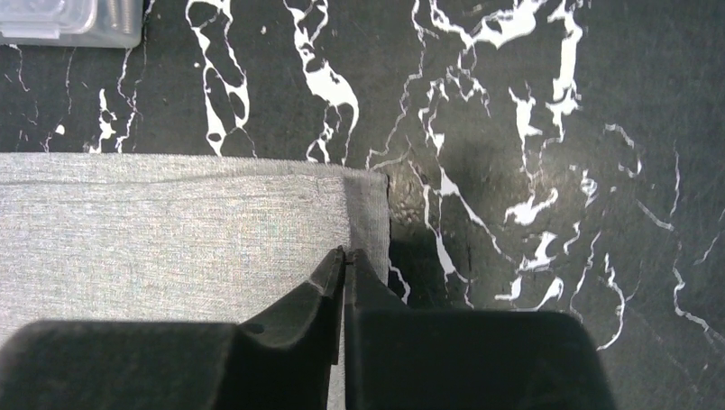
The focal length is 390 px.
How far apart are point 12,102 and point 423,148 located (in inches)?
9.29

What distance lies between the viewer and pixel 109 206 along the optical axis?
0.208 m

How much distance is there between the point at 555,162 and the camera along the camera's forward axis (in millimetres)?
161

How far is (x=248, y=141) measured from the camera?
19.1 cm

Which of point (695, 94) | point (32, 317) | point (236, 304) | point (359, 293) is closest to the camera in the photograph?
point (359, 293)

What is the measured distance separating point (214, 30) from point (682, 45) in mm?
203

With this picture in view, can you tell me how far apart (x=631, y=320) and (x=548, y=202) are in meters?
0.058

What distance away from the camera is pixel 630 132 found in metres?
0.154

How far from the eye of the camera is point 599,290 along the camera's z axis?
0.521 ft

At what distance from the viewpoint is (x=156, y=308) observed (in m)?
0.204

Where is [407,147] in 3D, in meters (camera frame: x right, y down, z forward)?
(0.020, -0.026, 0.174)

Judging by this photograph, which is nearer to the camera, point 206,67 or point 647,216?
point 647,216

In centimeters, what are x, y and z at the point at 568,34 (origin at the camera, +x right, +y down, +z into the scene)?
(8.4, -6.9, 15.8)

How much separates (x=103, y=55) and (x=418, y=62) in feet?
0.553

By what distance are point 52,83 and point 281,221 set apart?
15.7 centimetres

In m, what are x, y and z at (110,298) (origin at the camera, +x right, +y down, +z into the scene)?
(-0.137, 0.051, 0.210)

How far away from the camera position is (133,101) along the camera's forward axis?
20.6 cm

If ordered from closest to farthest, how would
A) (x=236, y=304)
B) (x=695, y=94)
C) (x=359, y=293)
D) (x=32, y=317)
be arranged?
(x=359, y=293), (x=695, y=94), (x=236, y=304), (x=32, y=317)

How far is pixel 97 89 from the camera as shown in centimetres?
21.0

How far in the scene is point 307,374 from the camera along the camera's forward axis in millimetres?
85

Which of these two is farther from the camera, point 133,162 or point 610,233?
point 133,162

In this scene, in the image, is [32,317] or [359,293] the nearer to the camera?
[359,293]

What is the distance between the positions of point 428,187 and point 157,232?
5.52 inches
